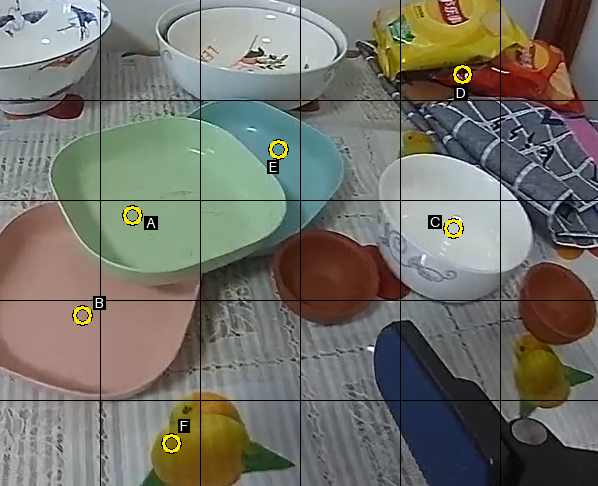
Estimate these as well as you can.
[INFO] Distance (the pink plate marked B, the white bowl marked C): 28 cm
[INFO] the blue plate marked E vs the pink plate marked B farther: the blue plate
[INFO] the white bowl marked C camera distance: 40 cm
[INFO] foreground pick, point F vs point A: point F
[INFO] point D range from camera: 58 cm
